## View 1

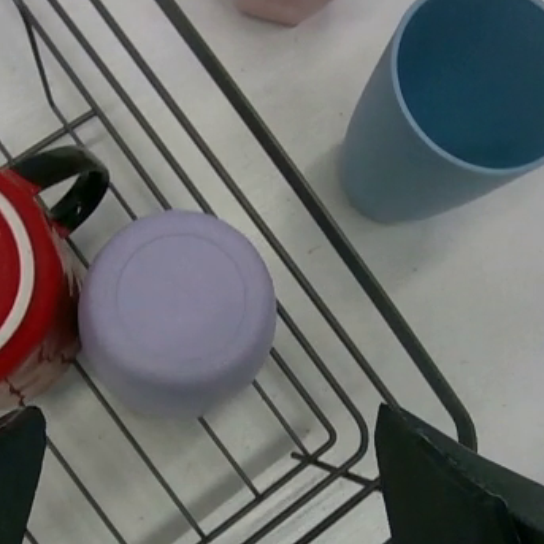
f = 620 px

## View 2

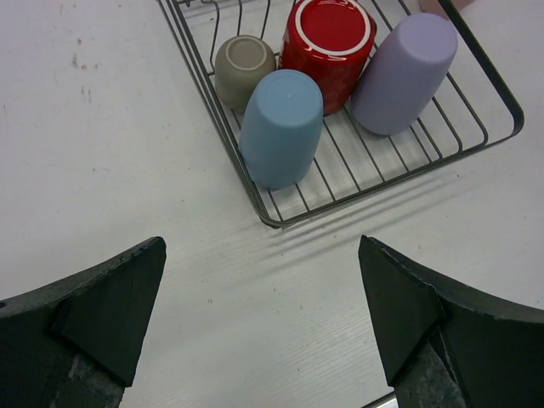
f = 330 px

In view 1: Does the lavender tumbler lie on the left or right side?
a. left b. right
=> a
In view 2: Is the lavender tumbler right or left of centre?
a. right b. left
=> a
